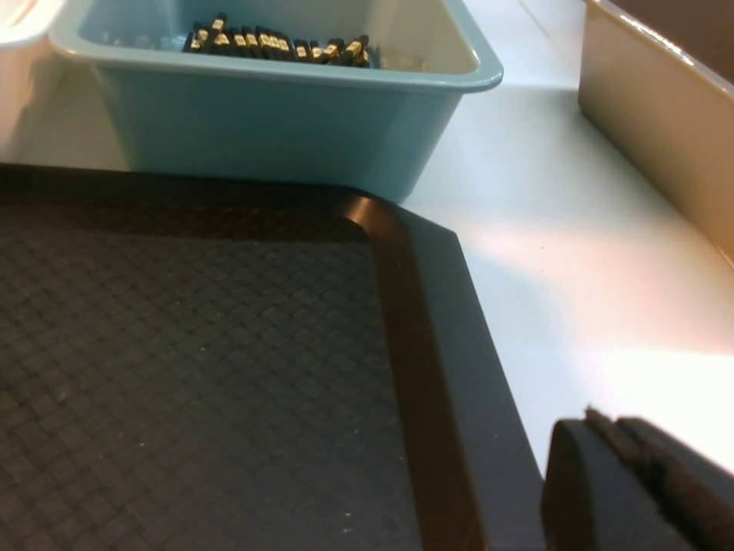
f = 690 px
Depth reading at pixel 471,255? [centimetres] No need to be exact. Format: JSON -> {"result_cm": 39}
What's the depth of pixel 332,415 in this frame? [centimetres] No need to be exact. Format: JSON -> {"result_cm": 28}
What's the length of the vector from pixel 565,76 to pixel 528,337? [centimetres] No need to be exact. Format: JSON -> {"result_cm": 36}
Based on this photo, what's the distance between pixel 669,242 and pixel 449,38? [centimetres] No need to be exact. Format: JSON -> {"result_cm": 18}
How much distance separates the camera from pixel 449,38? [centimetres] No need to be exact. Format: JSON -> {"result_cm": 42}
depth of pixel 528,337
[centimetres] No need to be exact. Format: JSON -> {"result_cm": 35}
which of pixel 565,76 and pixel 669,242 does the camera see from farther away
Format: JSON -> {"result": "pixel 565,76"}
From this vantage point, how far off is pixel 40,92? [centimetres] No need to be exact. Format: JSON -> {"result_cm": 41}
